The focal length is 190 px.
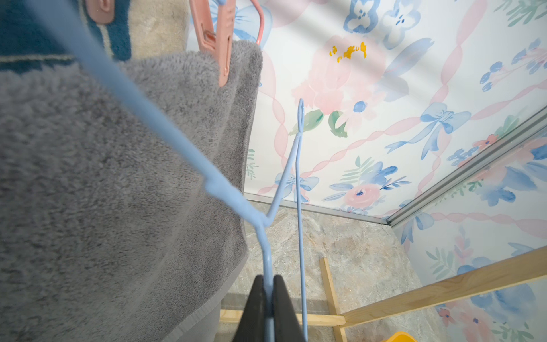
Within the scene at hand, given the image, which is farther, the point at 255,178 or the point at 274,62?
the point at 255,178

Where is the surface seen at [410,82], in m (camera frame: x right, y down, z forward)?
(0.309, -0.187, 0.417)

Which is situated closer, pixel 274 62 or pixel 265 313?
pixel 265 313

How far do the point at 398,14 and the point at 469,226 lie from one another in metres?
0.65

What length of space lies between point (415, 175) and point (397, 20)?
0.48m

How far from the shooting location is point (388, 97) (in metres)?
0.43

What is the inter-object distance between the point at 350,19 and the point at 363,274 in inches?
23.60

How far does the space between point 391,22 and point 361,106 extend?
0.484ft

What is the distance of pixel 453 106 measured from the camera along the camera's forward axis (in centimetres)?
47.0

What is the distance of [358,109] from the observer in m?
0.45

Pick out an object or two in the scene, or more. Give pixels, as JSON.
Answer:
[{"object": "light-blue wire hanger", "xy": [225, 195]}, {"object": "grey towel", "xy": [118, 207]}]

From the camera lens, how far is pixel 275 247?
1.656 feet

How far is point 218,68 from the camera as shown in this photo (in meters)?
0.12

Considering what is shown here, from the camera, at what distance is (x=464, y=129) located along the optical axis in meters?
0.53

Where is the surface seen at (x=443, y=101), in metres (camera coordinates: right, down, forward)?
(0.416, -0.164, 0.457)

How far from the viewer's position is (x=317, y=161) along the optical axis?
1.799ft

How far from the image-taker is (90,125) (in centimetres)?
6.7
